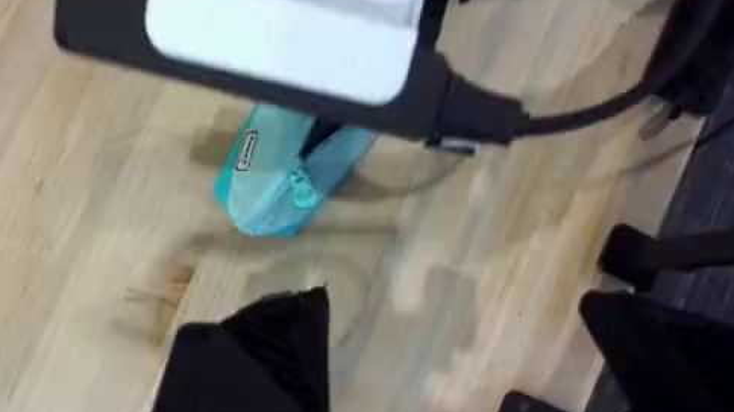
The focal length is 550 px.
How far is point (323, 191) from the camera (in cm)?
42.6
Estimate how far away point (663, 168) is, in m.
0.502
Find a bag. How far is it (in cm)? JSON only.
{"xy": [281, 167], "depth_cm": 39.2}
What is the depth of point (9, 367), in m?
0.454
